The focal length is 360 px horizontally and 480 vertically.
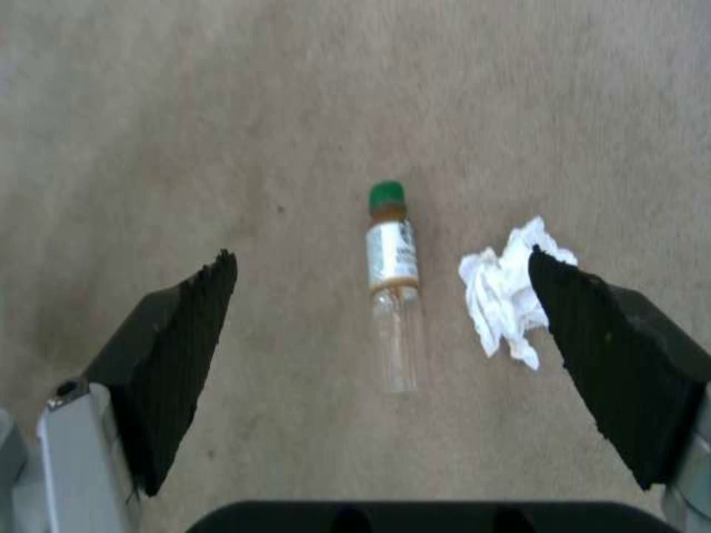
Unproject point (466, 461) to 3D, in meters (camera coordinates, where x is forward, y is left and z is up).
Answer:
(0.348, -0.104, -0.143)

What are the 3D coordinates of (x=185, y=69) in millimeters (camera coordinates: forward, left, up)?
(525, 256, 215)

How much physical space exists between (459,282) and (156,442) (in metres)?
0.35

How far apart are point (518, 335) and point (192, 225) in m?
0.40

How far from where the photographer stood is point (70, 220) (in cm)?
49.9

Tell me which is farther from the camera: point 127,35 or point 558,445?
point 127,35

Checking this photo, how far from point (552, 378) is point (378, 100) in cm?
30.8

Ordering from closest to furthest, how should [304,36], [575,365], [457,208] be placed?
[575,365] < [457,208] < [304,36]

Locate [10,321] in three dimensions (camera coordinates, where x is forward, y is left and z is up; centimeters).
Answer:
(47.8, 46.9, -5.7)

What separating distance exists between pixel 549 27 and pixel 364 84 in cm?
22.9

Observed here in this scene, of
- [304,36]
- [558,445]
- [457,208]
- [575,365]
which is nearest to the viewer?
[575,365]

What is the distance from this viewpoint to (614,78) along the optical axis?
407mm

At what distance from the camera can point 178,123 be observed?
50.4 cm

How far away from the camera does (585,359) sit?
0.10m

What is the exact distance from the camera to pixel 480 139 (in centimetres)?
41.9

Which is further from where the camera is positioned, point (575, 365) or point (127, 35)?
point (127, 35)

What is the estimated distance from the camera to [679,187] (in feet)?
1.21

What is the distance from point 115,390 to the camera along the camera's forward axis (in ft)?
0.24

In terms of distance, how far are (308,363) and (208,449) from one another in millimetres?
133

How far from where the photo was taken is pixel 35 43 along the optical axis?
1.950ft

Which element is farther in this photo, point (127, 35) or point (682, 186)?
point (127, 35)

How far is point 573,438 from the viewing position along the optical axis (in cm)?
33.6

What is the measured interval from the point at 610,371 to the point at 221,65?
1.807 ft
